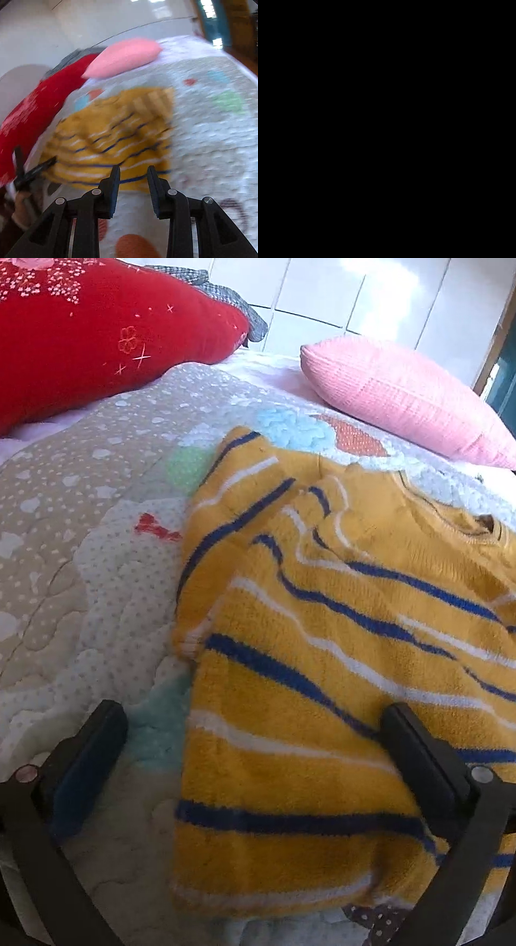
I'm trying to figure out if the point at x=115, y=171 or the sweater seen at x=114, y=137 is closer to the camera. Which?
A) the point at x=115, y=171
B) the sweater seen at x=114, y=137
A)

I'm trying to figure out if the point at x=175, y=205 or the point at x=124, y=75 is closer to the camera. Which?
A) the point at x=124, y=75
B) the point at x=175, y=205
B)

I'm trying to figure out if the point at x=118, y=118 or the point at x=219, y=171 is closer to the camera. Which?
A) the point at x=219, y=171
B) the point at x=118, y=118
A)

